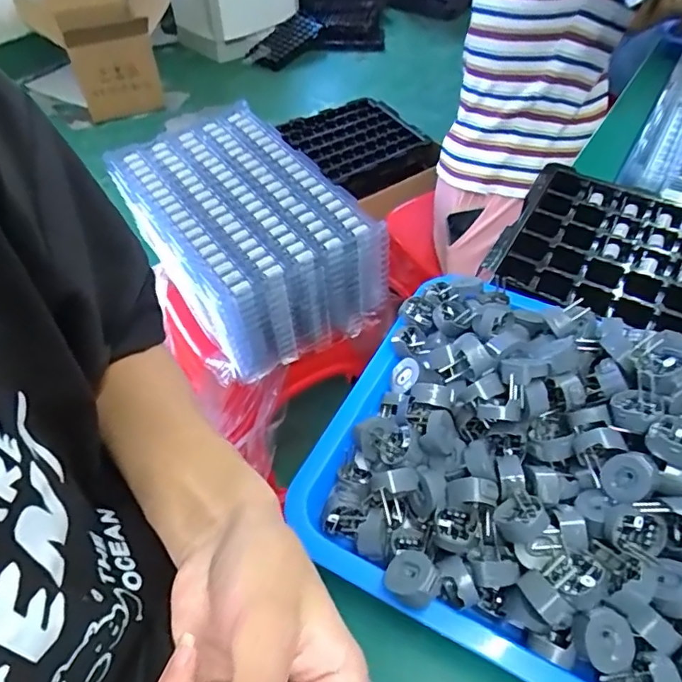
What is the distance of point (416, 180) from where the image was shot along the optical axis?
1.060 meters

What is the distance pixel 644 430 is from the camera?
12.05 inches

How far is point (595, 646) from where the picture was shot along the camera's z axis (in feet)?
0.877

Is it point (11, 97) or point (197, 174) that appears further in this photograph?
point (197, 174)

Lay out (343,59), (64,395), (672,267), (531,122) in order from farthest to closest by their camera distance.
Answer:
(343,59)
(531,122)
(672,267)
(64,395)

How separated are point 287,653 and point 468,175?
0.713 m

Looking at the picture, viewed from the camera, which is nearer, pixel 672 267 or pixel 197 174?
pixel 672 267

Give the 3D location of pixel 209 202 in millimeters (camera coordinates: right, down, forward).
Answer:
(-176, -186, 723)

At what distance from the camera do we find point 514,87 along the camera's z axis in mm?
683

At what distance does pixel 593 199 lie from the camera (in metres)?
0.528

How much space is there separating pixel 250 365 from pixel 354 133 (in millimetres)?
798

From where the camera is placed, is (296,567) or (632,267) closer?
(296,567)

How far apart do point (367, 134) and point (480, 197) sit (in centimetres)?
60.9

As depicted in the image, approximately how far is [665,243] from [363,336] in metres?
0.419

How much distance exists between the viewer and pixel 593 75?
686mm

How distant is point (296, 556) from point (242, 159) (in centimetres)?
66.7

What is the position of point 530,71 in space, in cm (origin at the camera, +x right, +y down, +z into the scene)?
(24.0, -34.3, 67.1)

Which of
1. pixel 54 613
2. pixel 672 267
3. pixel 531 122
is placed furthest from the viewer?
pixel 531 122

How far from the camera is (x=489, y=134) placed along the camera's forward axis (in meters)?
0.741

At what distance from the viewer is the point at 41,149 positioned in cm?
24.2

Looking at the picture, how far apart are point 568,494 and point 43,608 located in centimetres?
27.5

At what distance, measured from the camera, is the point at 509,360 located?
0.348 m

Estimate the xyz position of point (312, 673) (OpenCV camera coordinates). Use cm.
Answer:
(-1.1, 12.4, 20.4)
